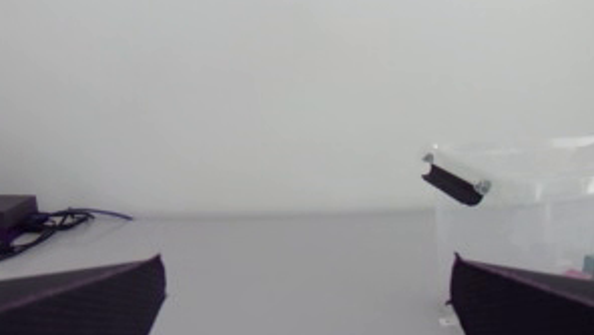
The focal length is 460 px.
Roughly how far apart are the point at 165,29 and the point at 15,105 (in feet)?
1.159

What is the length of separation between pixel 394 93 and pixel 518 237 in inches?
19.60

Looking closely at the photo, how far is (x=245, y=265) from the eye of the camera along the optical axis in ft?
1.971

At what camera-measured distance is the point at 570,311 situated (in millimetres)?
60

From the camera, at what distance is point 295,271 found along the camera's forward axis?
22.96 inches

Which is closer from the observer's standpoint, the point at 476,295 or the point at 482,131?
the point at 476,295

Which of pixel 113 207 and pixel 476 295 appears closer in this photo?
pixel 476 295

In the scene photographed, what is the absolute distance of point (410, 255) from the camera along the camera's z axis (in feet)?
1.999

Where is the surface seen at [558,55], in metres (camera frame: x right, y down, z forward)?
(0.500, -0.212, 0.748)

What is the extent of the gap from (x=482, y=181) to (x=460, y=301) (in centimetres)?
24.5

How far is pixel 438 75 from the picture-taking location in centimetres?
76.1

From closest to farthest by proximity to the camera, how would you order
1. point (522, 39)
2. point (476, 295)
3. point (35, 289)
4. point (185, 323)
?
point (35, 289)
point (476, 295)
point (185, 323)
point (522, 39)

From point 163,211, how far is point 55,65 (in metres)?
0.350

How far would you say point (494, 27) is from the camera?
0.740 metres

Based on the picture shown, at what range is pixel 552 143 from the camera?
467 mm

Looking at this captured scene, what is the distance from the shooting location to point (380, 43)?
0.751 m

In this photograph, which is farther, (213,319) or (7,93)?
(7,93)

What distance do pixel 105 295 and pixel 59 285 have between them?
1.2 cm

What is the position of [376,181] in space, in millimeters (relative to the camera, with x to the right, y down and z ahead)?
(141, 25, 801)

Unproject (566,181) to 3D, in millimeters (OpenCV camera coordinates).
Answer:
(193, 11, 285)

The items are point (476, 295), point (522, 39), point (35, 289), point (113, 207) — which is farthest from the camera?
point (113, 207)

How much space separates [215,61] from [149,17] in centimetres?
14.7

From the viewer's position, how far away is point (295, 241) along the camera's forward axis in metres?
0.687
